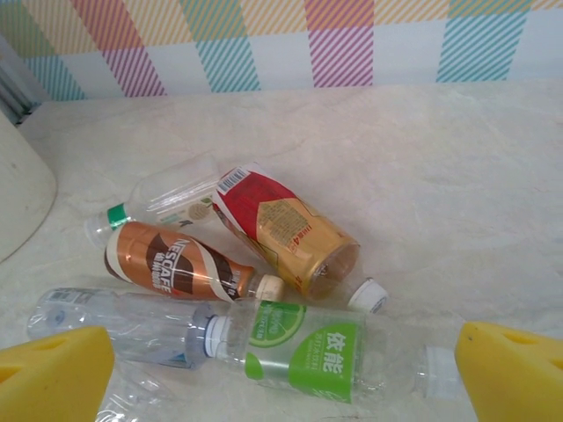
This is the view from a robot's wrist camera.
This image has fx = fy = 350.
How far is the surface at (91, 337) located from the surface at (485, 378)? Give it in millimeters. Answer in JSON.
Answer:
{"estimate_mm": 96}
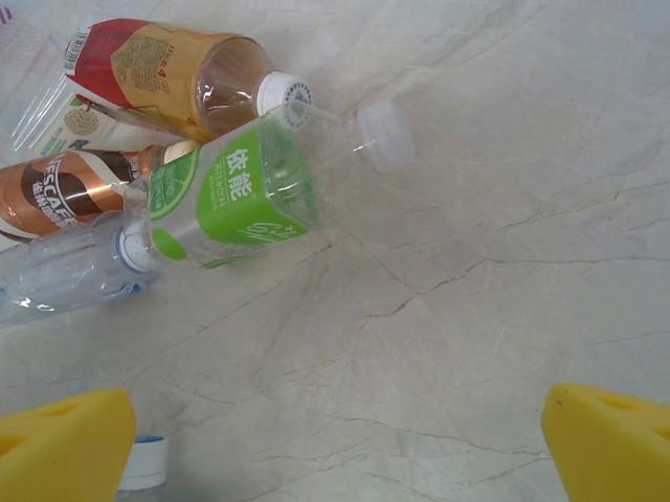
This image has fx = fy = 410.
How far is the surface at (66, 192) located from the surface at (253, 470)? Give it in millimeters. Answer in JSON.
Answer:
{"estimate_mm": 209}
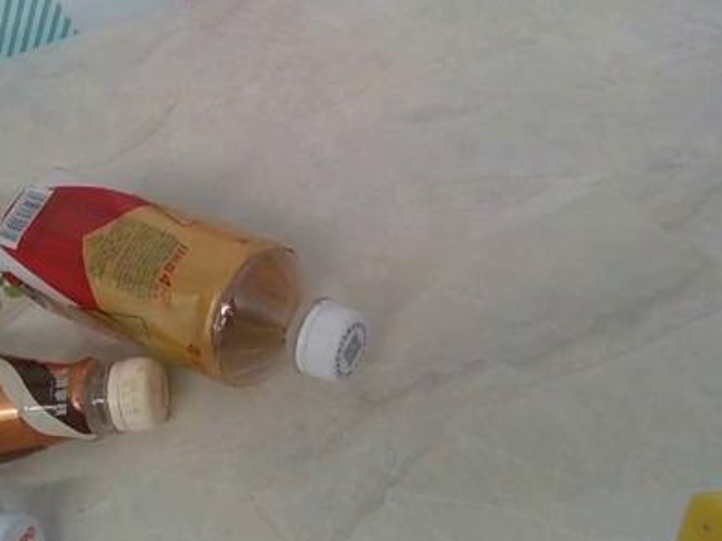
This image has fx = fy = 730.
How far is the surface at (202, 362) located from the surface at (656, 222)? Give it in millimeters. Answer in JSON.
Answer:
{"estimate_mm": 203}
